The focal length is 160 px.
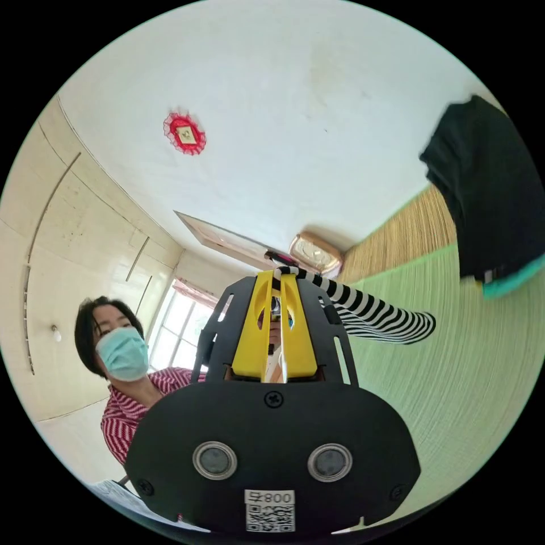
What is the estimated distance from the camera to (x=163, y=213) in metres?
1.555

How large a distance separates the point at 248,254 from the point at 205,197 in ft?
3.521

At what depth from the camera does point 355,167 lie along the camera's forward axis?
0.402 m

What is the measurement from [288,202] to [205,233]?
1.445 meters

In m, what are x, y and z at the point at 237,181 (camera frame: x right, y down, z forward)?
(-0.175, -0.479, 0.695)

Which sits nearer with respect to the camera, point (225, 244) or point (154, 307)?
point (225, 244)

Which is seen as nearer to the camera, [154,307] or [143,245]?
[143,245]

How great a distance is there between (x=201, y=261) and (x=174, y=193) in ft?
7.126

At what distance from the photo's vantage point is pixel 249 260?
2.164 metres

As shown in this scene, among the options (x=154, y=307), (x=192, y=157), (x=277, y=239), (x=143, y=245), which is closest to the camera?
(x=192, y=157)

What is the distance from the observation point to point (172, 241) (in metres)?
2.612

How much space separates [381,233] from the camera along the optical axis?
0.567 m

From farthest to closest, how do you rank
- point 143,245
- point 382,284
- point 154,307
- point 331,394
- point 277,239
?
point 154,307, point 143,245, point 277,239, point 382,284, point 331,394

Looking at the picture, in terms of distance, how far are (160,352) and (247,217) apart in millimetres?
3671

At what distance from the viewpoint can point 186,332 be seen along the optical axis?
2.984 metres

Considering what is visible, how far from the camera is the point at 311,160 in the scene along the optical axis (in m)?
0.451

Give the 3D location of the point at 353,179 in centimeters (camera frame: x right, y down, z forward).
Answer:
(28.3, -34.3, 44.6)

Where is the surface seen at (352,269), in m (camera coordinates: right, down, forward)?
(0.401, -0.045, 0.734)

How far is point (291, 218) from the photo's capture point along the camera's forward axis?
838 millimetres

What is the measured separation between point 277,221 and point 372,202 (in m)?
0.547

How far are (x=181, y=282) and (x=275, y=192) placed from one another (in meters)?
2.905

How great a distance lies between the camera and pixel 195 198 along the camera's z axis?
1.000 meters

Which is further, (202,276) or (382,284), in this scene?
(202,276)
